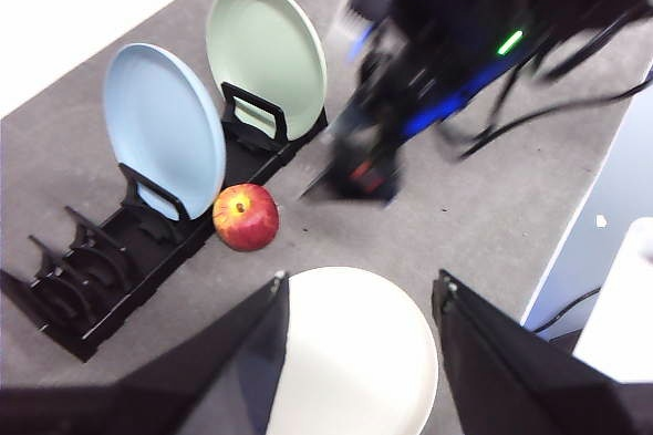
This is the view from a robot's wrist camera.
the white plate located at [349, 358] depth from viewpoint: 0.491 metres.
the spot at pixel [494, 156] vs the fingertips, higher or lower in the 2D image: Higher.
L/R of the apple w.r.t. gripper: Left.
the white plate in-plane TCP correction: Left 0.013 metres; down 0.257 metres.
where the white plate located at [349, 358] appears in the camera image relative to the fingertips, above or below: Below.
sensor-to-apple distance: 0.536 metres.
